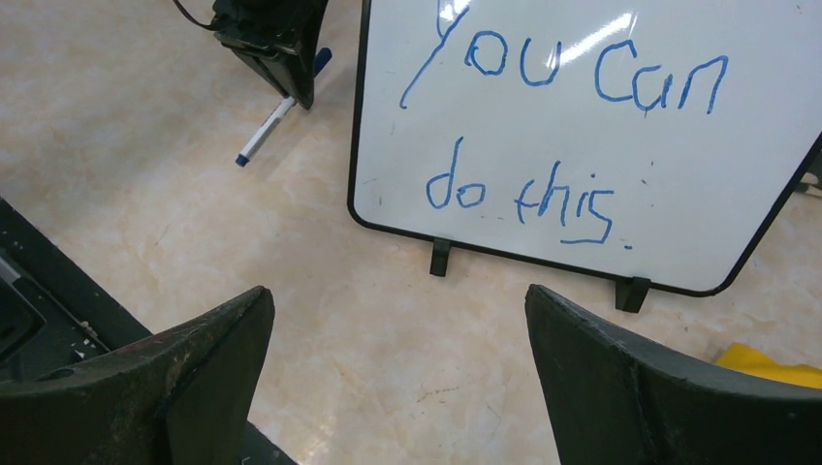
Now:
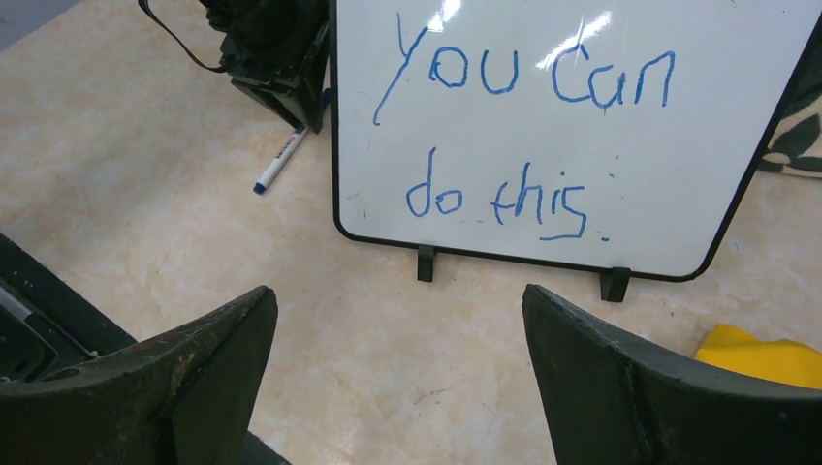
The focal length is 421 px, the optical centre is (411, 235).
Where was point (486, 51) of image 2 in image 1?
[528, 39]
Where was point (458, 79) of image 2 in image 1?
[496, 67]
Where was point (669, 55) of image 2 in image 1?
[722, 60]
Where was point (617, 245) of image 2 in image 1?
[640, 254]
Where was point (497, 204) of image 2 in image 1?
[521, 202]
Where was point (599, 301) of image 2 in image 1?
[613, 310]
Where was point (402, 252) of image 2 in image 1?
[415, 243]
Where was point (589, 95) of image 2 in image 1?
[632, 95]
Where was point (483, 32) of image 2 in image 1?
[527, 18]
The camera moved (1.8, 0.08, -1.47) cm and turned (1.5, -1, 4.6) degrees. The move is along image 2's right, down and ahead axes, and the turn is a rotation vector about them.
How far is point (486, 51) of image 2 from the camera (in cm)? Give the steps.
In image 1: (528, 39)
Lens distortion: small
Without the rotation = (528, 39) rotated by (-1.5, 1, -4.6) degrees = (519, 42)
Disparity in x = 519 - 486 = 33 px
Pixels from centre = 519 - 411 = 108 px
Depth = (focal length × move right - pixels from centre × move ahead) / disparity = (421 × 1.8 - 108 × (-1.47)) / 33 = (757.8 - (-158.76)) / 33 = 916.56 / 33 = 27.8 cm
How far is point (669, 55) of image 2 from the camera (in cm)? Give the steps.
In image 1: (722, 60)
Lens distortion: small
Without the rotation = (722, 60) rotated by (-1.5, 1, -4.6) degrees = (715, 46)
Disparity in x = 715 - 669 = 46 px
Pixels from centre = 715 - 411 = 304 px
Depth = (focal length × move right - pixels from centre × move ahead) / disparity = (421 × 1.8 - 304 × (-1.47)) / 46 = (757.8 - (-446.88)) / 46 = 1204.68 / 46 = 26.2 cm
